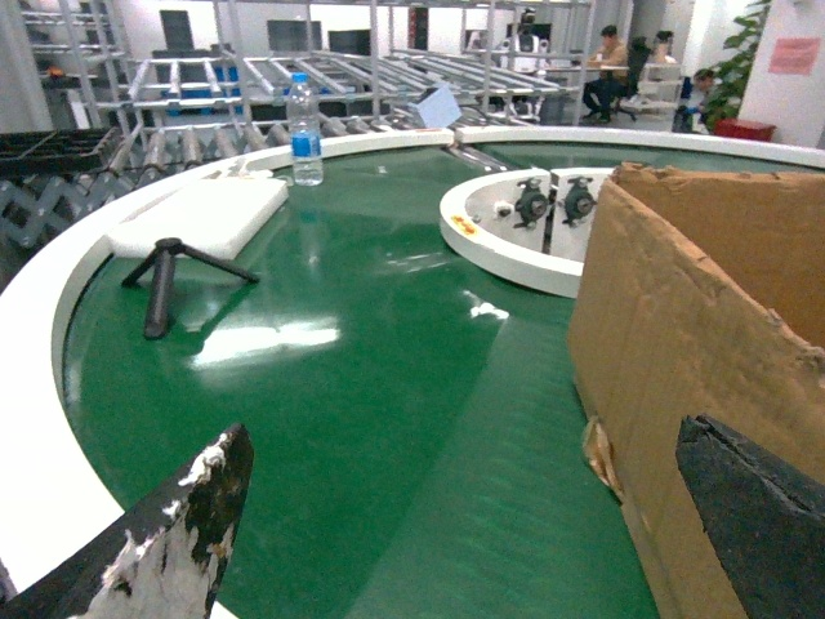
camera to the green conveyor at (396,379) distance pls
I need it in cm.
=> approx. 50.1 cm
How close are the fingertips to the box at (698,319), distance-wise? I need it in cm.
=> approx. 19.5 cm
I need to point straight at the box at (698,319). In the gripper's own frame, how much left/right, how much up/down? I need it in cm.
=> 12.3 cm to the right, 5.6 cm down
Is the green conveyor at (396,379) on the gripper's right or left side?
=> left
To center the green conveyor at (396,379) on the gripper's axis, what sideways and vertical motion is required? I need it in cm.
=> 3.5 cm to the left, 23.2 cm down
